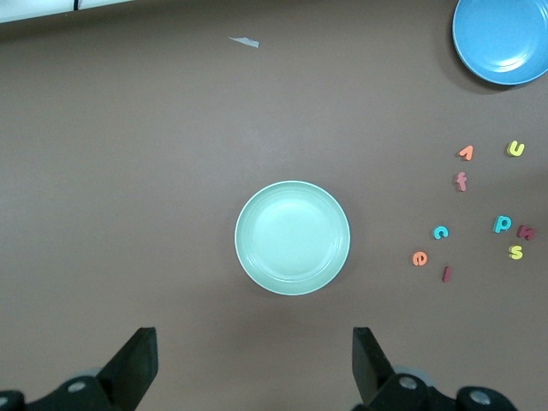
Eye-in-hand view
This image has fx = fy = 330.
the green plate at column 292, row 235 width estimate	0.20 metres
